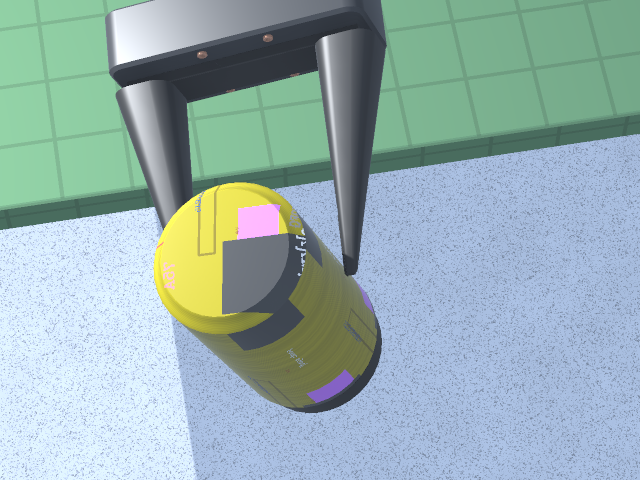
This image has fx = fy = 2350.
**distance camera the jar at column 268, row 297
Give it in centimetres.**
102.9 centimeters

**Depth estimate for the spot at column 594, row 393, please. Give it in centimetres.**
222.9 centimeters

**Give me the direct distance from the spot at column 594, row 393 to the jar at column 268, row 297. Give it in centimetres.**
123.8 centimeters

